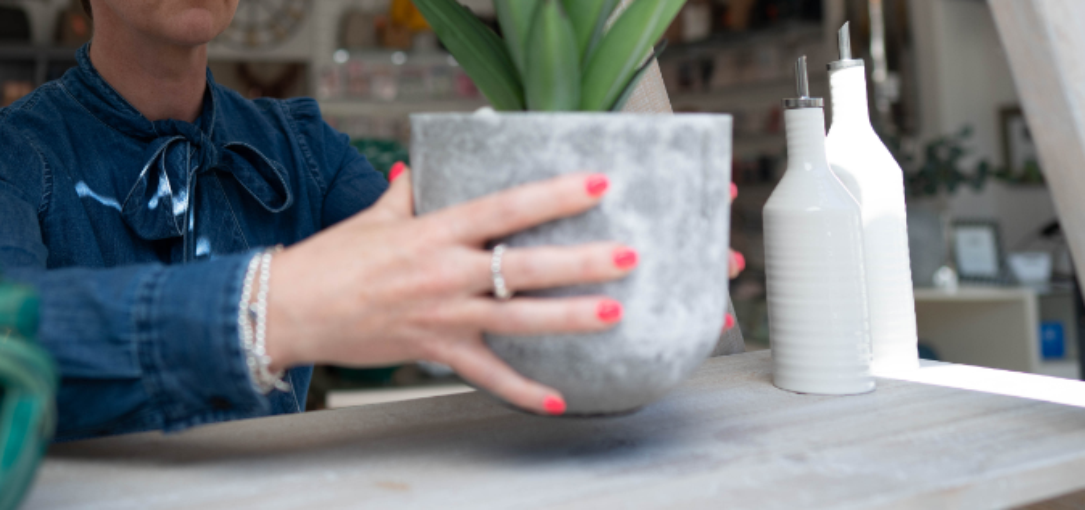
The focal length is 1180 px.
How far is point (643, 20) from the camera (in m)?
0.588
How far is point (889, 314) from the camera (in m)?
0.790
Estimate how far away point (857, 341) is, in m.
0.720
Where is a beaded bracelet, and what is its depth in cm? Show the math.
Pixel: (258, 325)
Opposite edges: (255, 256), (263, 393)
Span in the image = sqrt((263 - 255)^2 + (393 - 256)^2) = 137 px
Real span ≈ 6.5 cm
Depth = focal length * real span / span in the image = 1180 * 6.5 / 137 = 56.0 cm
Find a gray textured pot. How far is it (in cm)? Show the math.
Pixel: (630, 214)
Opposite edges: (491, 111), (701, 359)
Span in the image = sqrt((701 - 491)^2 + (359 - 111)^2) = 325 px
Real span ≈ 15.4 cm
Depth = focal length * real span / span in the image = 1180 * 15.4 / 325 = 55.9 cm
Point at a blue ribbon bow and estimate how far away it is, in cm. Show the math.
Pixel: (182, 174)
Opposite edges: (124, 200), (279, 163)
Span in the image = sqrt((279 - 124)^2 + (200 - 163)^2) = 159 px
Real span ≈ 12.7 cm
Depth = focal length * real span / span in the image = 1180 * 12.7 / 159 = 94.3 cm
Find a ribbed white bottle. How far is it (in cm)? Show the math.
Pixel: (878, 213)
Opposite edges: (845, 23), (903, 367)
Span in the image = sqrt((903 - 845)^2 + (367 - 23)^2) = 349 px
Real span ≈ 23.3 cm
Depth = focal length * real span / span in the image = 1180 * 23.3 / 349 = 78.8 cm
